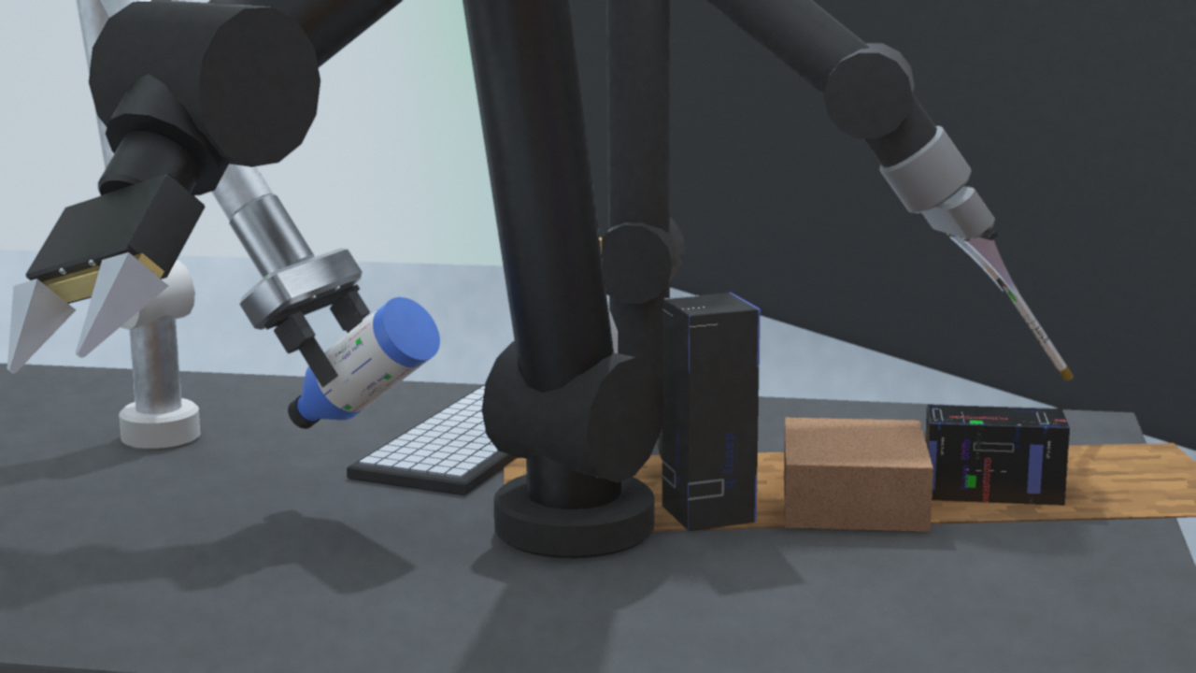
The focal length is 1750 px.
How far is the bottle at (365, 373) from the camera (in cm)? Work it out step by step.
Real size ≈ 6.2 cm
Endpoints: (339, 341), (382, 395)
Size in the image = √((382 − 339)² + (395 − 341)²) = 69 px
Distance = focal length × real size / size in the image = 1750 × 6.2 / 69 = 157.2 cm
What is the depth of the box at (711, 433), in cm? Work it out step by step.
Real size ≈ 20.9 cm
Endpoints: (711, 294), (711, 527)
Size in the image = 527 − 294 = 233 px
Distance = focal length × real size / size in the image = 1750 × 20.9 / 233 = 157.0 cm
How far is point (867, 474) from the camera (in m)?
1.56
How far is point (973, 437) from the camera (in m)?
1.62
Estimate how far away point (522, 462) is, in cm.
175.8
